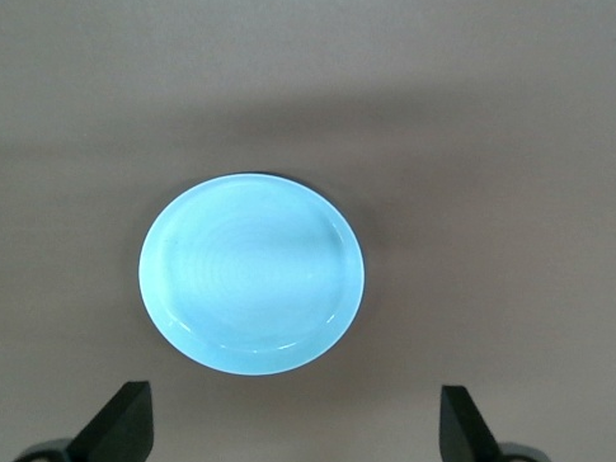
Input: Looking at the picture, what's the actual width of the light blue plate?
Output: The physical width of the light blue plate comes out to 18.8cm.
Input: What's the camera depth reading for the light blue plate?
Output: The camera is separated from the light blue plate by 42.2cm.
